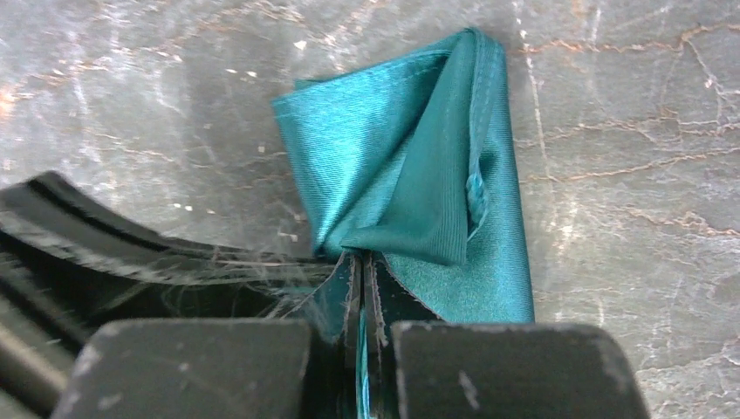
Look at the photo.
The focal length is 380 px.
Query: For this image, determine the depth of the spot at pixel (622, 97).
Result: Roughly 12.5cm
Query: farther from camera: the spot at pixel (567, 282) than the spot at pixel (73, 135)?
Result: Nope
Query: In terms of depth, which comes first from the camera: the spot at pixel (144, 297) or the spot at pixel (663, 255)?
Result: The spot at pixel (144, 297)
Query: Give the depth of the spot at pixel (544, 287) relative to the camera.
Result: Roughly 14.8cm
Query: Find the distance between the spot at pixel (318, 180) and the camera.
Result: Roughly 15.7cm
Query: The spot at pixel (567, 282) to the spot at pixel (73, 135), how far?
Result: Roughly 25.7cm
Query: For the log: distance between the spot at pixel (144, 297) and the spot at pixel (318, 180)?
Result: Roughly 7.6cm
